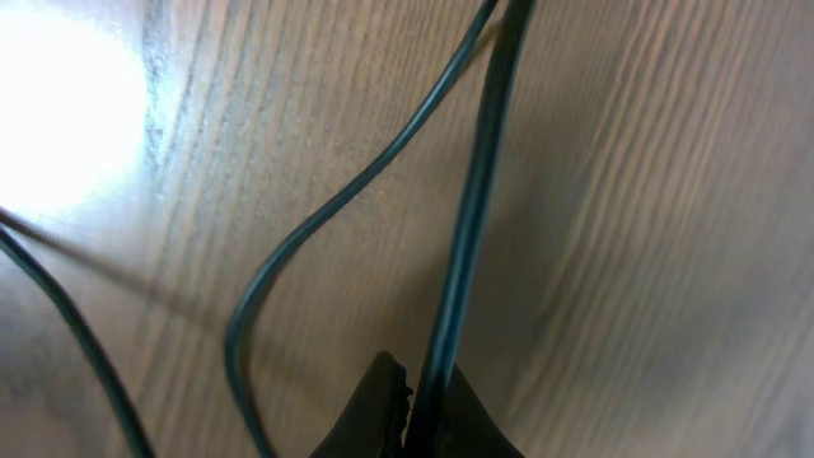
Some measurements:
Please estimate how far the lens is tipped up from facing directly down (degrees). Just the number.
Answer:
21
